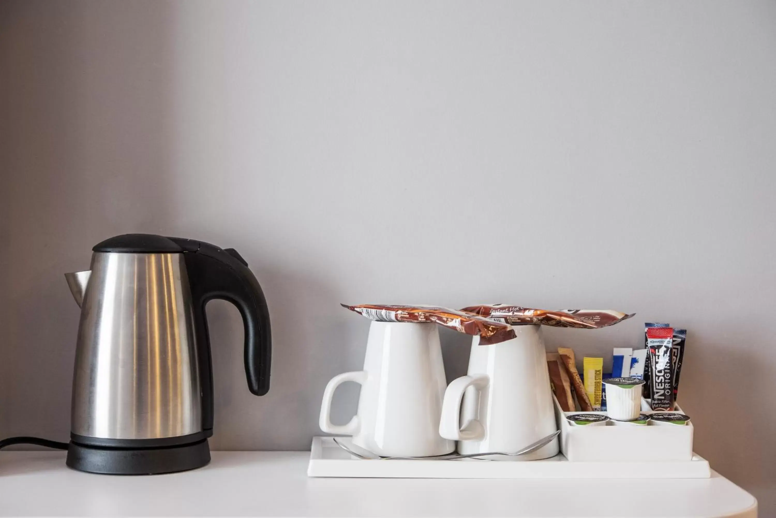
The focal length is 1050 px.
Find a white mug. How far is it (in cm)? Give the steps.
Position in the image: (396, 393)
Endpoints: (385, 455), (408, 323)
Size in the image = sqrt((408 - 385)^2 + (455 - 323)^2) = 134 px
Physical size ≈ 12.3 cm
Distance = focal length * physical size / size in the image = 1050 * 12.3 / 134 = 96.4 cm
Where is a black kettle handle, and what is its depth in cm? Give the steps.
Position in the image: (247, 300)
Endpoints: (211, 433), (214, 245)
Size in the image = sqrt((214 - 211)^2 + (433 - 245)^2) = 188 px
Physical size ≈ 17.6 cm
Distance = focal length * physical size / size in the image = 1050 * 17.6 / 188 = 98.3 cm
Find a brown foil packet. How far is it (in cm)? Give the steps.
Position in the image: (441, 319)
Endpoints: (343, 303), (514, 333)
Size in the image = sqrt((514 - 343)^2 + (333 - 303)^2) = 174 px
Physical size ≈ 15.5 cm
Distance = focal length * physical size / size in the image = 1050 * 15.5 / 174 = 93.5 cm
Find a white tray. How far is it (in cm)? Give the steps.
Position in the image: (497, 468)
Endpoints: (307, 465), (708, 471)
Size in the image = sqrt((708 - 307)^2 + (471 - 465)^2) = 401 px
Physical size ≈ 35.8 cm
Distance = focal length * physical size / size in the image = 1050 * 35.8 / 401 = 93.7 cm
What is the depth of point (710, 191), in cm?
107.7
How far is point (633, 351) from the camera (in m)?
1.039
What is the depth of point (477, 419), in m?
0.959
